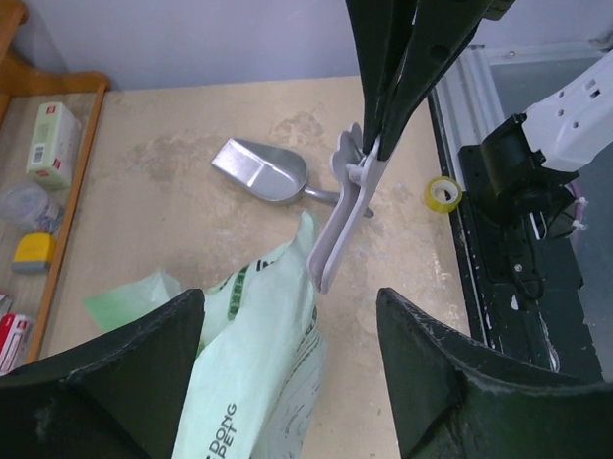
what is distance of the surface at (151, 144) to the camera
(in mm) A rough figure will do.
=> 592 mm
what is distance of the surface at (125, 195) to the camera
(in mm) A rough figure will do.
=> 557 mm
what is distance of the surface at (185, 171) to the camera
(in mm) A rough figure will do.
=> 567 mm
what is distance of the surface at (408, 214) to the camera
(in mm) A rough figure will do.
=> 516 mm
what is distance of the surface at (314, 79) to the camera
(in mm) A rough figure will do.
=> 625 mm
